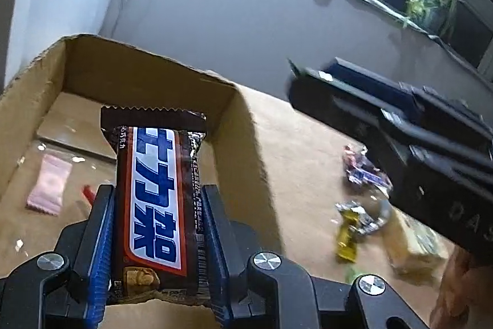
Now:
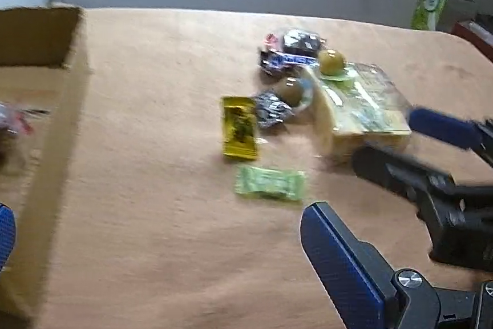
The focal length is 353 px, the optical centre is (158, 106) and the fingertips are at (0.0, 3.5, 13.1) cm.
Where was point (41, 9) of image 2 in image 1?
[183, 67]
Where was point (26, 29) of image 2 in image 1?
[160, 77]
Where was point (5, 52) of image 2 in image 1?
[126, 90]
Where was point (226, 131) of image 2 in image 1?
[342, 236]
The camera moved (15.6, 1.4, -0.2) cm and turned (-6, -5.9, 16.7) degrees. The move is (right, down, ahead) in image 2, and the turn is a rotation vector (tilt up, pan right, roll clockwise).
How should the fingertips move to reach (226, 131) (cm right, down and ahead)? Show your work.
Same point in image 1: (342, 236)
Lens distortion: too large to triangulate
Depth ≈ 24.9 cm
Right of the camera = (x - centre x) · depth / focal length = (226 - 158) · 24.9 / 353 = 4.8 cm
Down from the camera = (y - centre y) · depth / focal length = (131 - 106) · 24.9 / 353 = 1.8 cm
From the fingertips = (right, down, depth) - fingertips = (4.8, 1.8, 24.9) - (0.0, 3.5, 13.1) = (4.8, -1.7, 11.8) cm
Between the fingers? no
